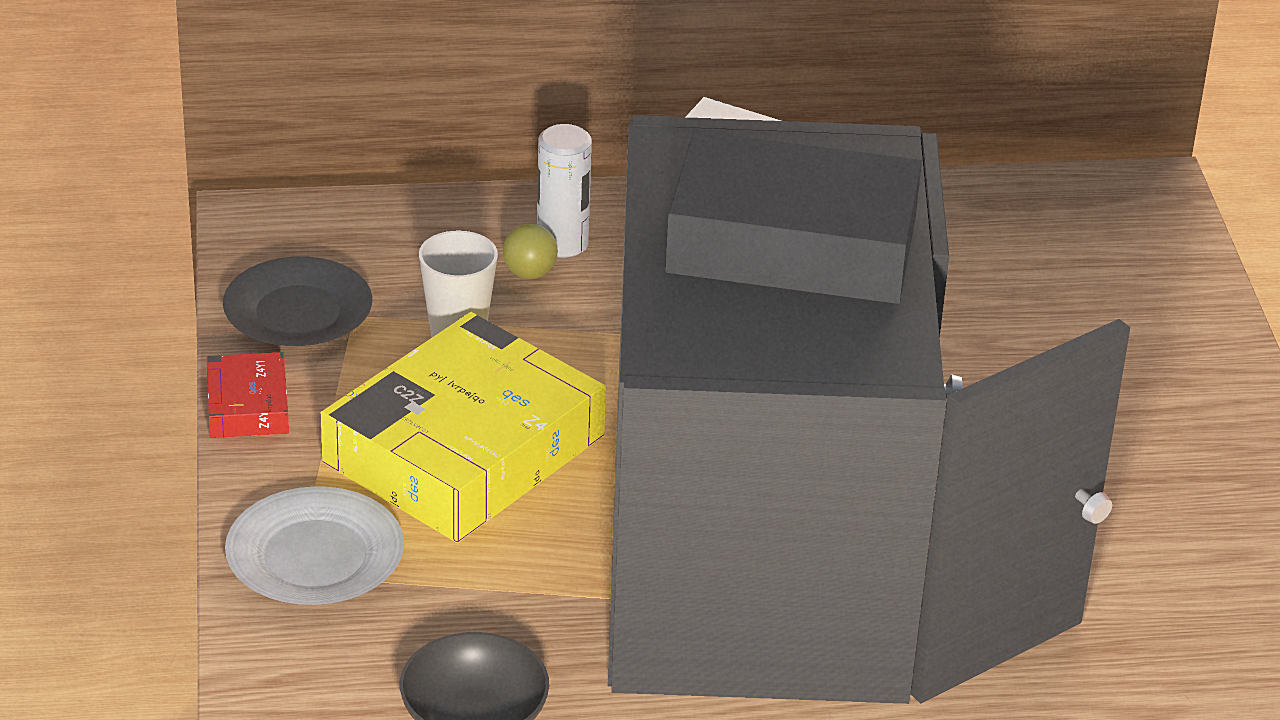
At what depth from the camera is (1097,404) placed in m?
2.63

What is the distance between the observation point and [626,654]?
2.69 metres

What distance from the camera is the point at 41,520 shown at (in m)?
4.04

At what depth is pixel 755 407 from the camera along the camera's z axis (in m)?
2.52

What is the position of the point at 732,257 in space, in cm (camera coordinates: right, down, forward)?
(7.6, -8.5, 260.9)

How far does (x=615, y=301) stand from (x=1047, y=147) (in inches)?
22.14

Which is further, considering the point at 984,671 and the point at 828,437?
the point at 984,671

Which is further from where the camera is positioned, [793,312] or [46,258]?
[46,258]

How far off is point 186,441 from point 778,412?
180.5 centimetres

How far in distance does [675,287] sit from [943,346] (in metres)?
0.57

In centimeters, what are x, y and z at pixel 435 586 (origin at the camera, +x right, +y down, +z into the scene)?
(-18.2, 20.2, 281.4)

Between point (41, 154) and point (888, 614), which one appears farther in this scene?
point (41, 154)

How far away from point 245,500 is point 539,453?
0.27m

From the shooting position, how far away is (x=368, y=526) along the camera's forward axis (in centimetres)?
285.9

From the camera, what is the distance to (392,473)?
2874 millimetres

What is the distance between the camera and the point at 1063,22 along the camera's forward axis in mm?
3320

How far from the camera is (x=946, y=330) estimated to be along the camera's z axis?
313.7cm
